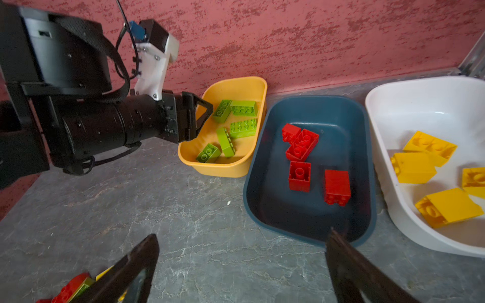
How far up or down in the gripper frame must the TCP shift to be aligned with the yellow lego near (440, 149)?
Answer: Down by 3.1 cm.
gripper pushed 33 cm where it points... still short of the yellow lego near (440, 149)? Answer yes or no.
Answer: No.
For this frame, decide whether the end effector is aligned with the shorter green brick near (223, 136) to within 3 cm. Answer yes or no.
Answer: No.
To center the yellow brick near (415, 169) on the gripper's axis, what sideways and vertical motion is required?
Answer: Right by 24.7 cm, then down by 4.6 cm.
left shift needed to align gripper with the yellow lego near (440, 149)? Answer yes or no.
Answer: No.
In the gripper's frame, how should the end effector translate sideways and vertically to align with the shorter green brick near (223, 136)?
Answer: Left by 3.2 cm, then down by 6.1 cm.
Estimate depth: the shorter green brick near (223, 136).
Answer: 37.3 cm.
